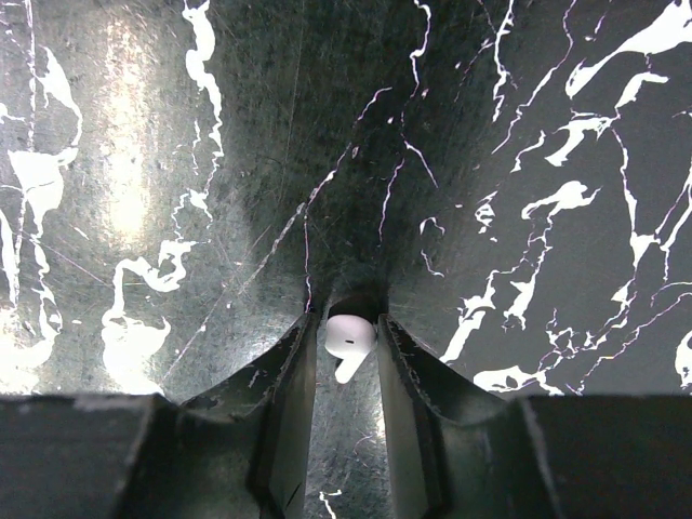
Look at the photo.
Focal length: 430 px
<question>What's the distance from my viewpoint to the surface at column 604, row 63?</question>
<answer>roughly 0.113 m</answer>
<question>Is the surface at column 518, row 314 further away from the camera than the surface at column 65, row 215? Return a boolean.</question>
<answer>true</answer>
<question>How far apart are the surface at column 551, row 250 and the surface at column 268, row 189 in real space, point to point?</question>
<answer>roughly 0.095 m</answer>
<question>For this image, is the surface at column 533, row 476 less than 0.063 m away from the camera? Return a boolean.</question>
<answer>true</answer>
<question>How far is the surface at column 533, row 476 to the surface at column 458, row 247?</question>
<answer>roughly 0.114 m</answer>
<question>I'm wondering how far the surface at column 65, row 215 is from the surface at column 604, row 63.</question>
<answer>roughly 0.162 m</answer>
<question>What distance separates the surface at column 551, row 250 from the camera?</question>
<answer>roughly 0.142 m</answer>
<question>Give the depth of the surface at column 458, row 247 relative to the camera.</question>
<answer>roughly 0.139 m</answer>
